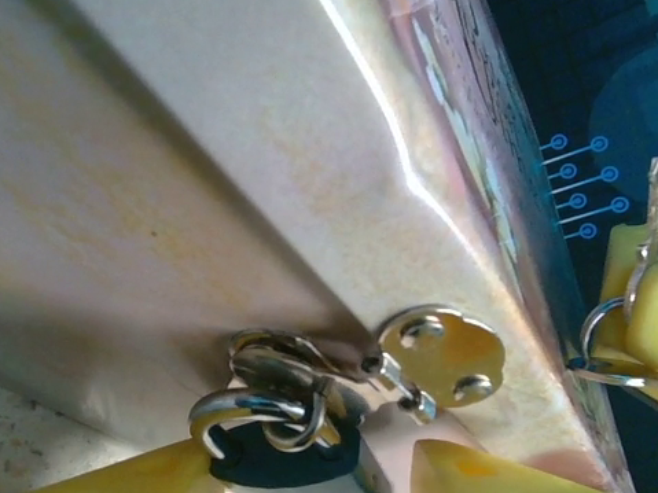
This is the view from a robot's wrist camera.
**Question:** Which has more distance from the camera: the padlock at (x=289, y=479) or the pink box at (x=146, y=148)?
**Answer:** The padlock is the more distant one.

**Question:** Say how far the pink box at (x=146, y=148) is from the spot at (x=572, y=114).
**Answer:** Around 26.6 inches, point to point.

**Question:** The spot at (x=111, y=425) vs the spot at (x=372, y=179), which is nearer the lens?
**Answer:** The spot at (x=372, y=179) sits closer.

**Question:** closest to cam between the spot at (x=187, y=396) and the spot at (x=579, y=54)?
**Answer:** The spot at (x=187, y=396) is closer.

